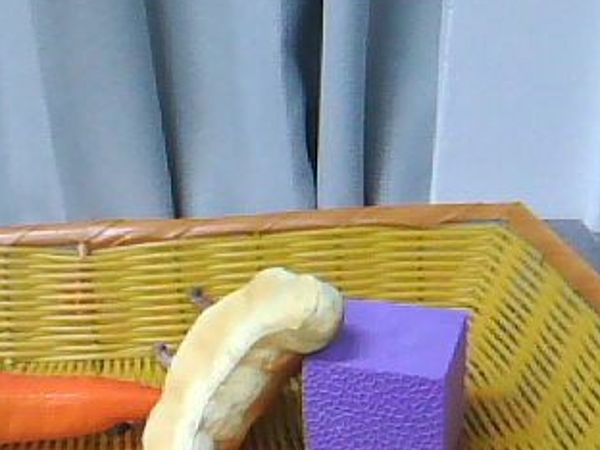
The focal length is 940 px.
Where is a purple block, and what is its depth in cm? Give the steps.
Location: (385, 387)
Opposite edges: (305, 389), (462, 407)
Span in the image = √((462 - 305)² + (407 - 389)²) = 158 px
True span ≈ 6.6 cm
Depth = focal length · true span / span in the image = 940 · 6.6 / 158 = 39.3 cm
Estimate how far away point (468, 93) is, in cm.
65.9
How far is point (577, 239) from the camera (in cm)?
67.4
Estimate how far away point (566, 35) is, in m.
0.638
